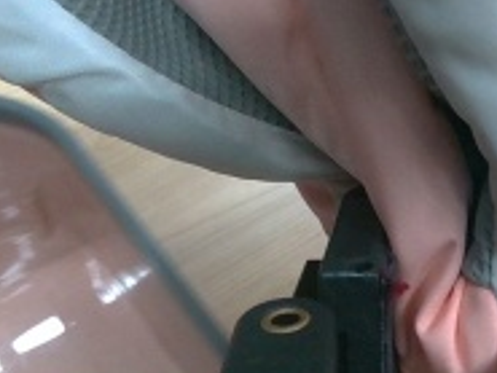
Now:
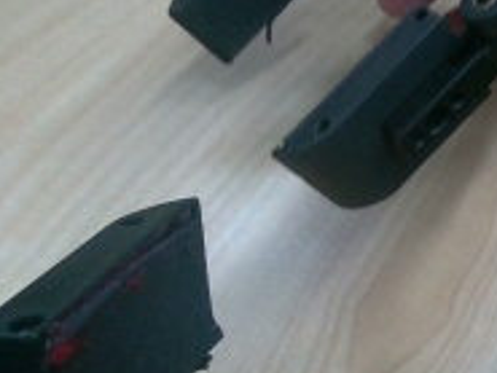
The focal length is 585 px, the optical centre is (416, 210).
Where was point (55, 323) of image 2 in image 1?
on the gripper
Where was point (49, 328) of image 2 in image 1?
on the gripper
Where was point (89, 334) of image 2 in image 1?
on the gripper
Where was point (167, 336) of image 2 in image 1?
on the gripper
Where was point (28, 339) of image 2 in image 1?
on the gripper
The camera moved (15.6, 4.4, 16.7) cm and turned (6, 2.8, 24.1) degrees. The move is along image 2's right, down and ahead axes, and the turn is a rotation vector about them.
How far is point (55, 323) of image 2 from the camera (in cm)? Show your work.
Same point in image 1: it moves with the camera, so can't triangulate
Depth: about 5.9 cm
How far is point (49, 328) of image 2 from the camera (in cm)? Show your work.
Same point in image 1: it moves with the camera, so can't triangulate
Depth: about 5.8 cm
